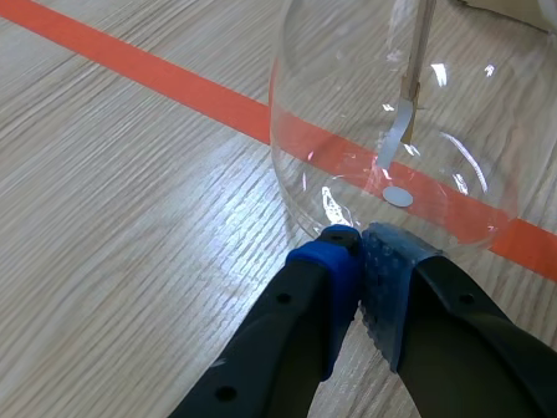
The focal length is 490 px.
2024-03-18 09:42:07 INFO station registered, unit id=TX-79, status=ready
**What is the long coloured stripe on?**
The wood-grain surface

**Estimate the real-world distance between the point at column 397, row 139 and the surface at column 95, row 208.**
142 mm

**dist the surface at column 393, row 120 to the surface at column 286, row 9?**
88 mm

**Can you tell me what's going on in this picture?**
A black gripper with blue-tipped fingers is at the edge of a clear, rounded container on a wood-grain surface crossed by a red-orange stripe.

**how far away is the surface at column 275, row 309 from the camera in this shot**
103 mm

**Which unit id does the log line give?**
The unit id in the log line is TX-79.

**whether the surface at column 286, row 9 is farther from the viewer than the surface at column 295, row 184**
yes

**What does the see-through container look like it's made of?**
Clear plastic or glass

